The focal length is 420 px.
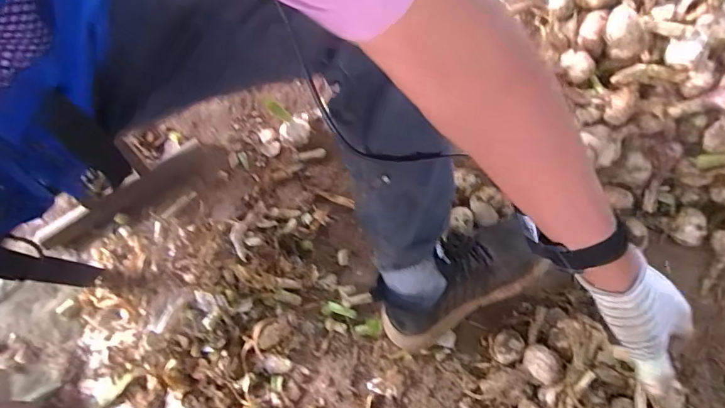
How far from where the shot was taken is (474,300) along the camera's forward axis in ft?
1.842

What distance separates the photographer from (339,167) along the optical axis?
68.4cm

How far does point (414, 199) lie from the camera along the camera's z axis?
0.455 metres

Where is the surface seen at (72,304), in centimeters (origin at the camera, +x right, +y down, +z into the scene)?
(-42.7, 14.9, 62.0)

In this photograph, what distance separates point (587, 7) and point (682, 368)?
1.754 feet

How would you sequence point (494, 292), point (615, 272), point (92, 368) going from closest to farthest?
point (615, 272)
point (494, 292)
point (92, 368)

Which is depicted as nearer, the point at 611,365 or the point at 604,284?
the point at 604,284

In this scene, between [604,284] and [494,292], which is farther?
[494,292]

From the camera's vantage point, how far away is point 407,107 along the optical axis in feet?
1.209

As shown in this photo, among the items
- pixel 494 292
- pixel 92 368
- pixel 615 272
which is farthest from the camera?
pixel 92 368

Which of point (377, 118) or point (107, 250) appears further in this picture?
point (107, 250)

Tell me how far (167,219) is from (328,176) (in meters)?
0.260

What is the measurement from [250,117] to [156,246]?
10.09 inches

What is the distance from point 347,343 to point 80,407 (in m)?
0.391

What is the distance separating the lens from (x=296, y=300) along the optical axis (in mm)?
623

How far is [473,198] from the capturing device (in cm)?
62.1

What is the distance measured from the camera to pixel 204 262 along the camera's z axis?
608 millimetres

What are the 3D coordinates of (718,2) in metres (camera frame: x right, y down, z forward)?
(0.429, -0.243, 0.507)

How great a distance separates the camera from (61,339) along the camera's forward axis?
618 millimetres

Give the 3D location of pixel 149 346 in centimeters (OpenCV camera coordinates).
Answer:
(-29.2, 19.6, 57.6)

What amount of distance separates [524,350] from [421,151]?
1.095 feet

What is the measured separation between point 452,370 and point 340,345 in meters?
0.165

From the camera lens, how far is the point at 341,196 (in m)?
0.672
